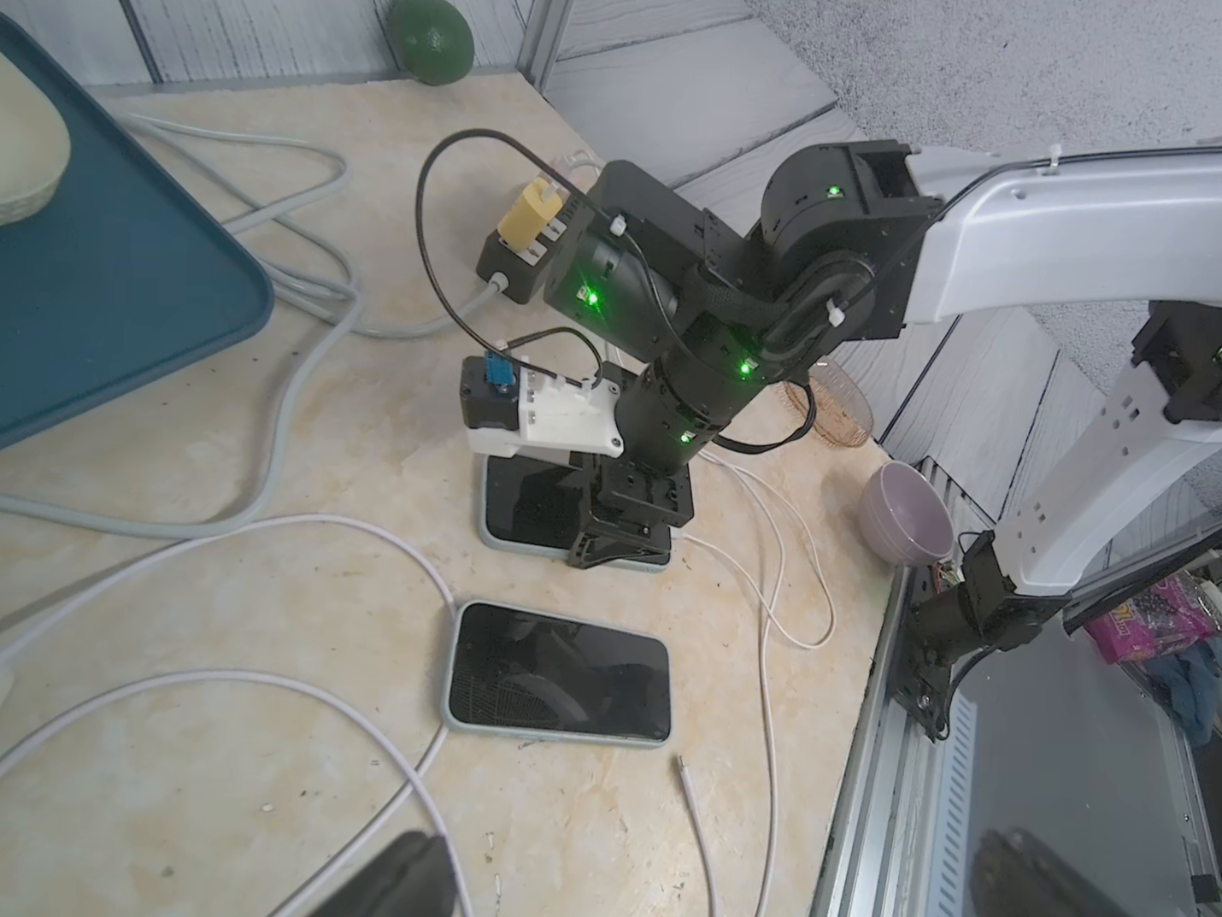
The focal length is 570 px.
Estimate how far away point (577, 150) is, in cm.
67.4
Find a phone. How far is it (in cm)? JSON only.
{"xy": [549, 676], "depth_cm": 35.5}
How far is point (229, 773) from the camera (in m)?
0.26
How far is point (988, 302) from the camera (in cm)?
26.8
